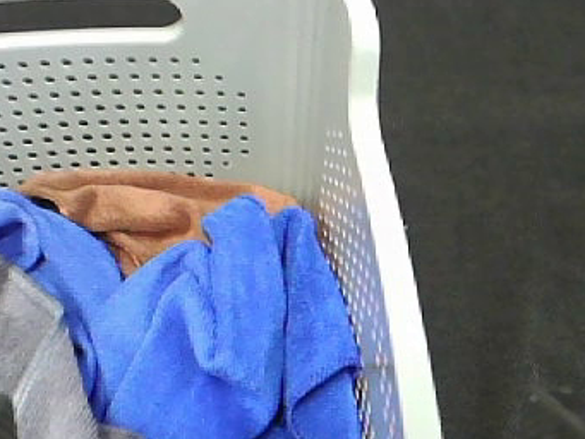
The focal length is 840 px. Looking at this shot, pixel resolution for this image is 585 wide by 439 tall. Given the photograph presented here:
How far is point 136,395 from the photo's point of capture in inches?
13.34

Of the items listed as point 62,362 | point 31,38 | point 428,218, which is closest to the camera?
point 62,362

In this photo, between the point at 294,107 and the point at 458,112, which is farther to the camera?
the point at 458,112

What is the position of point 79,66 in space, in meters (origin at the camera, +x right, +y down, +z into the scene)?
(-0.100, -0.072, 0.398)

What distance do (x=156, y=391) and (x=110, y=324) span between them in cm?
3.4

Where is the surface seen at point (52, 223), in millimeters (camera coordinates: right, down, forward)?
(-113, 2, 396)

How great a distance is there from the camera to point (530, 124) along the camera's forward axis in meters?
0.527

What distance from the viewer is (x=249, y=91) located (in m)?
0.409

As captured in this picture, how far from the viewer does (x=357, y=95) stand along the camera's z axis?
314mm

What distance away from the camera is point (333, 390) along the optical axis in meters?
0.345

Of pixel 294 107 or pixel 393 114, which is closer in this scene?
pixel 294 107

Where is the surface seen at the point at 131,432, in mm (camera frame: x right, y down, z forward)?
(-61, 81, 318)

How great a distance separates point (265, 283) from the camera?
355 millimetres

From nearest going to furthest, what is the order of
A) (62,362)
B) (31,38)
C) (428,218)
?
(62,362)
(31,38)
(428,218)

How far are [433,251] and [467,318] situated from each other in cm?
4.5

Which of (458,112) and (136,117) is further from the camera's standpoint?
(458,112)

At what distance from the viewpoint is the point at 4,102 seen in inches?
16.18

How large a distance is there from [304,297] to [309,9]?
0.399ft

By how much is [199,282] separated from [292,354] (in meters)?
0.049

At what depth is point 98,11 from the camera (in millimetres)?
580

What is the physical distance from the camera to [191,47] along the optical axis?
1.284 ft

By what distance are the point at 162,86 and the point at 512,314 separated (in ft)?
0.705

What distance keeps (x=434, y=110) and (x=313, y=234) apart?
0.594 feet
